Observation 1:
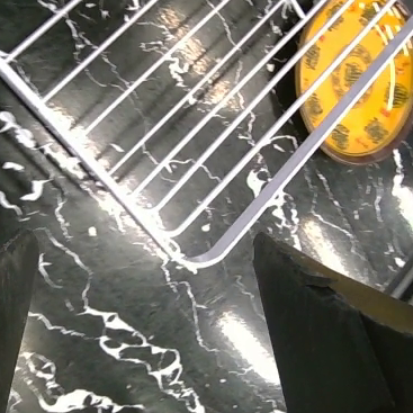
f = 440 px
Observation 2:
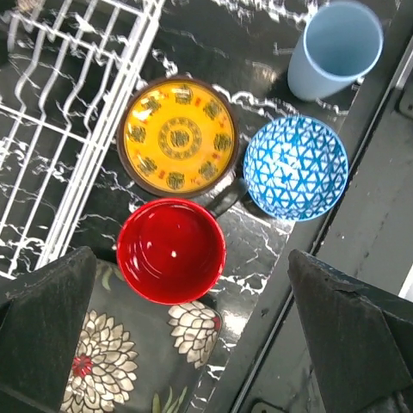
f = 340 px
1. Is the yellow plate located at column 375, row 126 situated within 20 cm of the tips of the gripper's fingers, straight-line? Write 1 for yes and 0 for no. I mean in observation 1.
0
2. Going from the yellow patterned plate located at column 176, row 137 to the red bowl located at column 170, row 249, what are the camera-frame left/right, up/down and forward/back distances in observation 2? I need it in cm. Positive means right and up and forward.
(-0.8, -14.1, -1.0)
